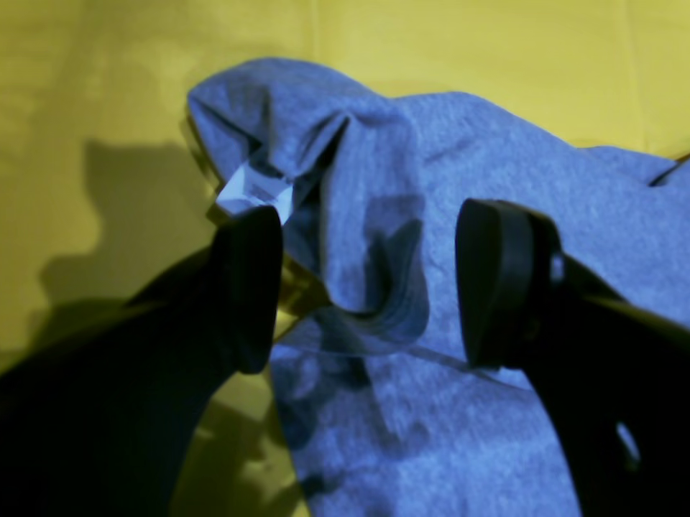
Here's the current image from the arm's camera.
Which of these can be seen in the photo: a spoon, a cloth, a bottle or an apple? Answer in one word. Cloth
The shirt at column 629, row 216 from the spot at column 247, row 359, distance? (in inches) About 8.5 inches.
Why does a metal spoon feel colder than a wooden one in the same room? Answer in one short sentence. Metal conducts heat away from your hand faster than wood does.
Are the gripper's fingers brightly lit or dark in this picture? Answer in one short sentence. The gripper's fingers look very dark, almost black.
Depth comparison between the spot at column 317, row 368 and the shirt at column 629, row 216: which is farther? The shirt at column 629, row 216, I'd say.
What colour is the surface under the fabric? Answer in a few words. It is yellow.
